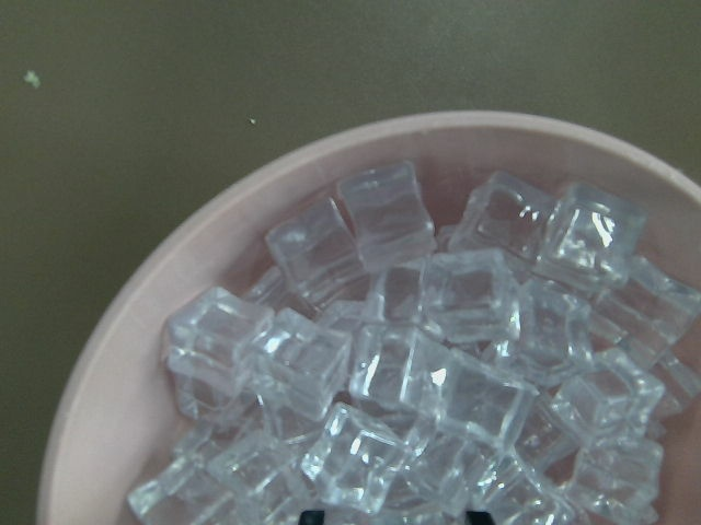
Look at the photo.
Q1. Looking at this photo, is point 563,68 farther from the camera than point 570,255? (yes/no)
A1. Yes.

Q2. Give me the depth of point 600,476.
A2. About 6.6 inches.

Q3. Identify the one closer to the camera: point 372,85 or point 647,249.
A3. Point 647,249.

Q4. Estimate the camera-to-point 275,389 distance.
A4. Around 6.0 inches.

